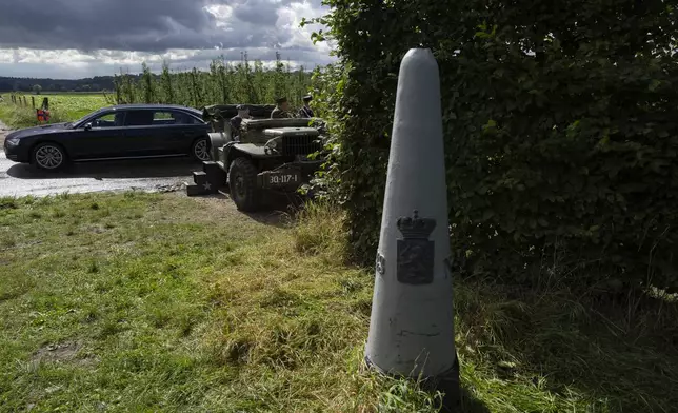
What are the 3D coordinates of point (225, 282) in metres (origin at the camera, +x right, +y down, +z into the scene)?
(-0.96, 0.65, 4.37)

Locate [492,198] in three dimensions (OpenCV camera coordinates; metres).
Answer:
(1.13, -0.06, 3.78)

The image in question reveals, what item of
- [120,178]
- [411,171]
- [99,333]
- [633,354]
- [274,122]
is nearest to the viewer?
[411,171]

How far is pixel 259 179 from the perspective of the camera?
7438 millimetres

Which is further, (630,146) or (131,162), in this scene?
(131,162)

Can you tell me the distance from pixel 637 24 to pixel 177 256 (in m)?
4.58

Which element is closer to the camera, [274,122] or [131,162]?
[274,122]

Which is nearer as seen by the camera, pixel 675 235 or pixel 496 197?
pixel 675 235

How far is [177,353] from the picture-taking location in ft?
11.1

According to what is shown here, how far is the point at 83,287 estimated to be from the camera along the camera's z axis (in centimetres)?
463

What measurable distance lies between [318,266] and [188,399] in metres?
2.10

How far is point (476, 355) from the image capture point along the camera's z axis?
3.15 meters

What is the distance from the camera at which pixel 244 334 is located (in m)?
3.42

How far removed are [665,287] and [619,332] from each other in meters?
0.45

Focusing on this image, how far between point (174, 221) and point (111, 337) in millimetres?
3758

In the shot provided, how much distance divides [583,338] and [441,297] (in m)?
1.19

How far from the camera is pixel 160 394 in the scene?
9.73ft

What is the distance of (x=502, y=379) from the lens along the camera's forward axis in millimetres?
2971

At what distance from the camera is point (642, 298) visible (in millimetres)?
3574

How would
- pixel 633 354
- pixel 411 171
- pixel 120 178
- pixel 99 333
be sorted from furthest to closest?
pixel 120 178 > pixel 99 333 > pixel 633 354 > pixel 411 171

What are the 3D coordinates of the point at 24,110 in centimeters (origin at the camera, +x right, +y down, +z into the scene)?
(-1738, -533, 2838)

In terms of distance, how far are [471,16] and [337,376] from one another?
2.64 metres

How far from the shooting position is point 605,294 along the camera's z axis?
11.7 feet
